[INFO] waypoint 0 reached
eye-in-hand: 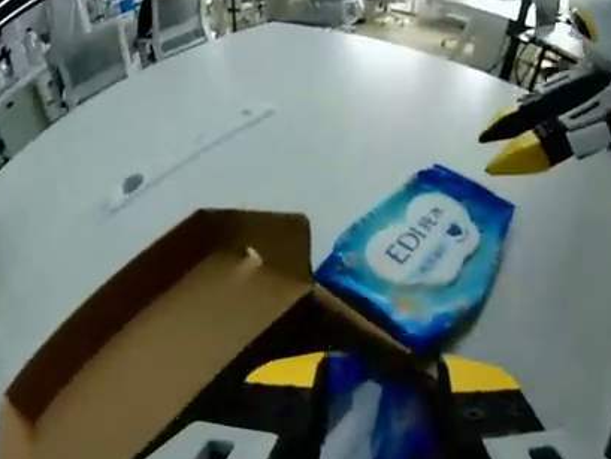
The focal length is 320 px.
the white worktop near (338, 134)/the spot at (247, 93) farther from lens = spot at (247, 93)
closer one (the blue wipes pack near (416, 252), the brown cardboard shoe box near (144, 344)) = brown cardboard shoe box
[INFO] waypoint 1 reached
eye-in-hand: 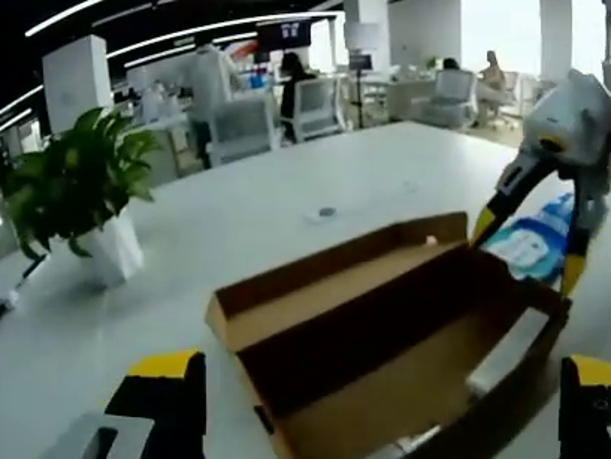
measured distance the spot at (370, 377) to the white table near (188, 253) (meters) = 0.446
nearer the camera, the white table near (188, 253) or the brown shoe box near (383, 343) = brown shoe box
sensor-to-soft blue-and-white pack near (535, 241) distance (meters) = 0.388
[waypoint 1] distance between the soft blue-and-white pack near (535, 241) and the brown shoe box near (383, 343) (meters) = 0.287
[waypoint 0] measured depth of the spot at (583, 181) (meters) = 0.318
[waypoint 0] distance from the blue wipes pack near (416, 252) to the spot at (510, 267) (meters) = 0.109
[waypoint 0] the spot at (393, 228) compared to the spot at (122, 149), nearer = spot at (393, 228)
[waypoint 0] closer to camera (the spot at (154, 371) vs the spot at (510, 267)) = spot at (154, 371)
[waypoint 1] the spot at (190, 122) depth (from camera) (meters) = 2.726
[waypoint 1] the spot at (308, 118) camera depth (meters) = 2.593
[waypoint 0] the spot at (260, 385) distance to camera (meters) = 0.086
